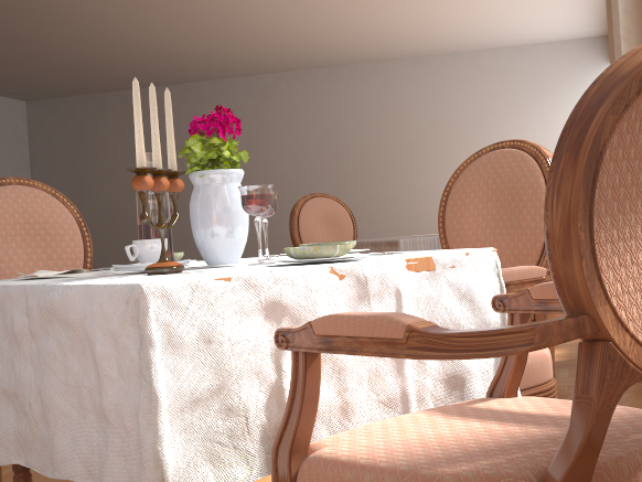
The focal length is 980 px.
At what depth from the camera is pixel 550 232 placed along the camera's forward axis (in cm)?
108

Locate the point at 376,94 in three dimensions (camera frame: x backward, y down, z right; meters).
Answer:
(-19.35, -2.91, 1.10)

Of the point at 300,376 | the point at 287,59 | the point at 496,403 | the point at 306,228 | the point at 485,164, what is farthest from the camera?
the point at 287,59

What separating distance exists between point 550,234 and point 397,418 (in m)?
0.54

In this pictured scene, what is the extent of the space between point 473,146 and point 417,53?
6.84 feet

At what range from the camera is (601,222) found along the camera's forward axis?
110 centimetres

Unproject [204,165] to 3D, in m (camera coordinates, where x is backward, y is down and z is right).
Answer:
(-1.80, -0.14, -0.21)

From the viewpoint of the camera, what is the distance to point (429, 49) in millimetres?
18350

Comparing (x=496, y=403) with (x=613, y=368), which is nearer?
(x=613, y=368)

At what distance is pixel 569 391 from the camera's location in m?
4.05

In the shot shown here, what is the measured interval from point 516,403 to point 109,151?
20.0 meters

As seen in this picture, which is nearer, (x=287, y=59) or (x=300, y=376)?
(x=300, y=376)

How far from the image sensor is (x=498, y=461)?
1.21 metres

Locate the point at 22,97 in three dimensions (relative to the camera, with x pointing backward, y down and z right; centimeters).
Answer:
(-2075, -305, -634)

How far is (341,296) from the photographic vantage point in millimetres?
1566

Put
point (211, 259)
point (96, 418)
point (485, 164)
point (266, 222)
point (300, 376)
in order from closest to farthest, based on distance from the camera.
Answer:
1. point (300, 376)
2. point (96, 418)
3. point (211, 259)
4. point (266, 222)
5. point (485, 164)

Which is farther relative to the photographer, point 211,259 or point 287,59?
point 287,59

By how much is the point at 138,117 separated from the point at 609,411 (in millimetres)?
864

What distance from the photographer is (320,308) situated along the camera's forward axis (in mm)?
1524

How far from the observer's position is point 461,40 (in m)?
17.7

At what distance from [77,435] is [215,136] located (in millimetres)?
590

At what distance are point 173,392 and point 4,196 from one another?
136cm

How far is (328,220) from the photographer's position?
507 cm
